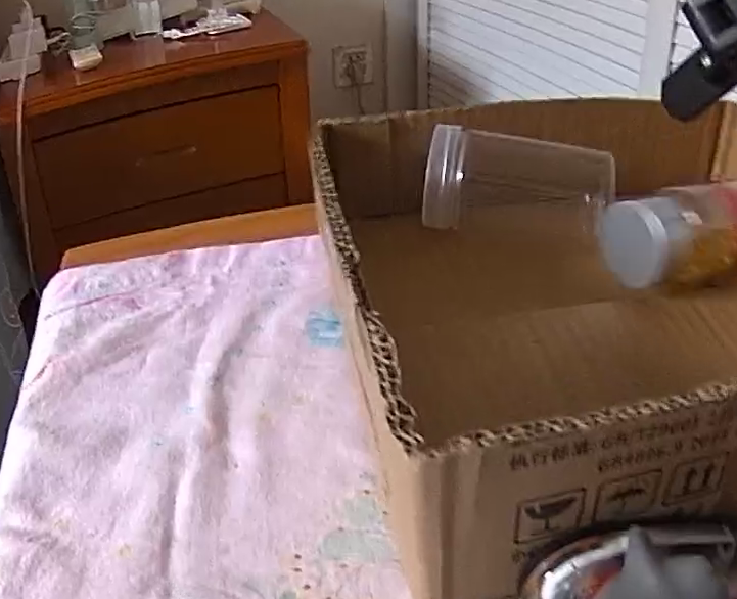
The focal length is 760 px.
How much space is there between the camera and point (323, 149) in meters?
0.383

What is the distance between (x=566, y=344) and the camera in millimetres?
312

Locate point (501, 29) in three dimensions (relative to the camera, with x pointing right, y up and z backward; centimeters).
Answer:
(20.7, 45.9, -121.2)

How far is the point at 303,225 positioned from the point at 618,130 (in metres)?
0.189

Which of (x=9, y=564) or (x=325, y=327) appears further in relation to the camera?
(x=325, y=327)

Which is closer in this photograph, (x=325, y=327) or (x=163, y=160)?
(x=325, y=327)

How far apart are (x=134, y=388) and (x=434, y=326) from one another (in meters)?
0.137

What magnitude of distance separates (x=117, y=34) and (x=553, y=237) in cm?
106.8

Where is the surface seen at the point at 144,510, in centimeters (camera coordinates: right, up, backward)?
(-8.6, -7.6, -27.2)

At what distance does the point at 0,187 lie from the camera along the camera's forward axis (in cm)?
104.5

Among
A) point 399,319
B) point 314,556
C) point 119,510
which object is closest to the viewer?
point 314,556

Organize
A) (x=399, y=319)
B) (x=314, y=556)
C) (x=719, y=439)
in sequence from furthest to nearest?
1. (x=399, y=319)
2. (x=314, y=556)
3. (x=719, y=439)

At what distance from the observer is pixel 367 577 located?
0.779 ft

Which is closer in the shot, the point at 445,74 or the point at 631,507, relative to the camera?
the point at 631,507

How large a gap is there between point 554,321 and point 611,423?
14.3cm

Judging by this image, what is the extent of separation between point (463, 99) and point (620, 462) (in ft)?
4.207

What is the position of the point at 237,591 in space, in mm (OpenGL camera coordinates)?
(-45, -94, -237)

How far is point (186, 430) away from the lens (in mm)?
307

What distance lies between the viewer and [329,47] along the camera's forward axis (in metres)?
1.511

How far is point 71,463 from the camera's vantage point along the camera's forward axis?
296 millimetres

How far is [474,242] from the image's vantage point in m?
0.391

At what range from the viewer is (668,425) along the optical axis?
0.625 feet

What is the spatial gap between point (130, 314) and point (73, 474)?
0.369 feet
